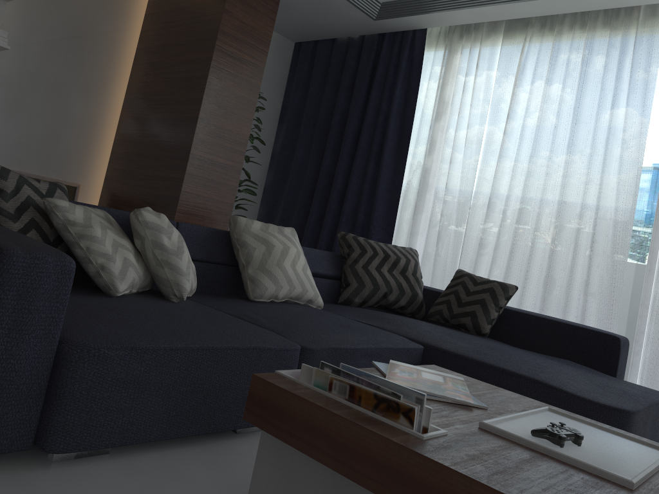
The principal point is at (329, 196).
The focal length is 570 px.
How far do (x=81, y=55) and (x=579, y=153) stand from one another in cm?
367

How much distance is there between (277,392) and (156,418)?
52cm

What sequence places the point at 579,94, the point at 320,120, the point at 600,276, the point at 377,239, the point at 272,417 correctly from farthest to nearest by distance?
1. the point at 320,120
2. the point at 377,239
3. the point at 579,94
4. the point at 600,276
5. the point at 272,417

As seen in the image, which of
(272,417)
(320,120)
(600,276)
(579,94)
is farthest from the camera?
(320,120)

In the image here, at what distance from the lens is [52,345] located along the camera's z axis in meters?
1.35

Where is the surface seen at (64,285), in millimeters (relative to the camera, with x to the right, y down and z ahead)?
(-635, 214, 1359)

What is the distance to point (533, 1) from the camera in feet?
12.7

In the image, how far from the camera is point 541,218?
388 cm

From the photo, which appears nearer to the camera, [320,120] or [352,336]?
[352,336]

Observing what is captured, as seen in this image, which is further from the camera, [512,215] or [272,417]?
[512,215]

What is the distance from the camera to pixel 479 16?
428 cm

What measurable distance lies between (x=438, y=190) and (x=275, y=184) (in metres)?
1.75

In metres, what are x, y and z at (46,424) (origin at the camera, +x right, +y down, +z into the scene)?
(-0.67, 0.54, 1.35)

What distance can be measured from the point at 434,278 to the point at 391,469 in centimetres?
336

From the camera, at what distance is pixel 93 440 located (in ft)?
4.60

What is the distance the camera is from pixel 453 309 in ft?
10.7

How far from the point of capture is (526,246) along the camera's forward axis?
3.94 meters

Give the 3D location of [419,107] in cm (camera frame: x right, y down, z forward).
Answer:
(75, -74, 474)

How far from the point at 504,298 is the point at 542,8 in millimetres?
2080

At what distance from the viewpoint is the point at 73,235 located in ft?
6.29

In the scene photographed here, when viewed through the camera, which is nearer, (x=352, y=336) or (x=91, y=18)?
(x=352, y=336)

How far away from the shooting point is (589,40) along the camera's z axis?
3885 mm

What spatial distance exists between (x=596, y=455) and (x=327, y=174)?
4062 millimetres
